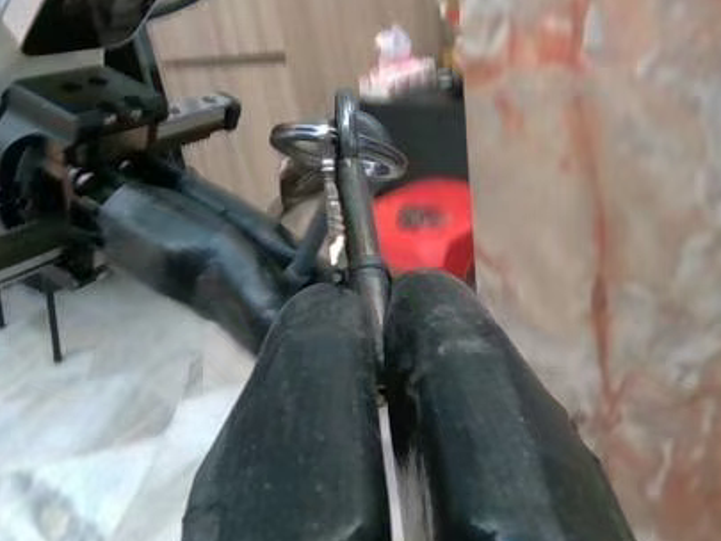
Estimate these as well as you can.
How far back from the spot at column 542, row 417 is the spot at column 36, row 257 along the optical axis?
Approximately 13.3cm.
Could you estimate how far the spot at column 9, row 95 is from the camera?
Approximately 18.9cm.
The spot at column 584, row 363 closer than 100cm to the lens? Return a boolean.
True
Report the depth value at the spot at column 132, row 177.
Approximately 20.2cm.
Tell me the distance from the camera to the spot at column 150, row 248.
Approximately 17.6cm.
